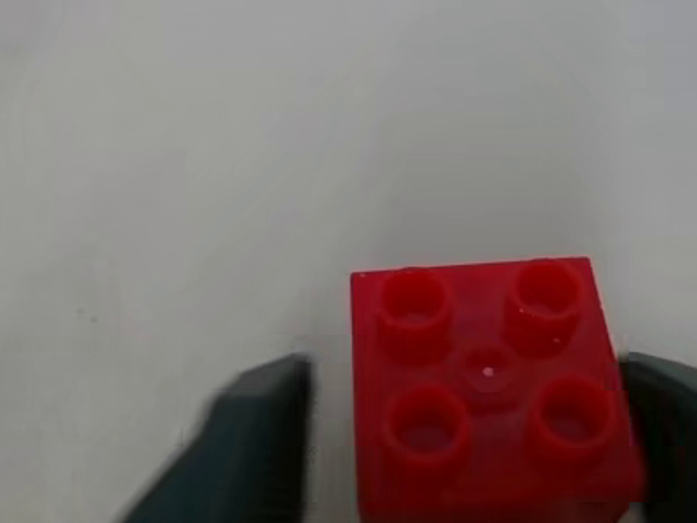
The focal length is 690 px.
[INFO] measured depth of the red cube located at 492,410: 0.08 metres.
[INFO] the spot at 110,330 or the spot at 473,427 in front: The spot at 473,427.
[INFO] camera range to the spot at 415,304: 0.09 metres.
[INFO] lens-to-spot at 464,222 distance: 0.13 metres.
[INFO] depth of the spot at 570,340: 0.08 metres.
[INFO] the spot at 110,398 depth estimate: 0.12 metres.
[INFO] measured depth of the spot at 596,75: 0.15 metres.
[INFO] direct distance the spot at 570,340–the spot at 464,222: 0.05 metres.
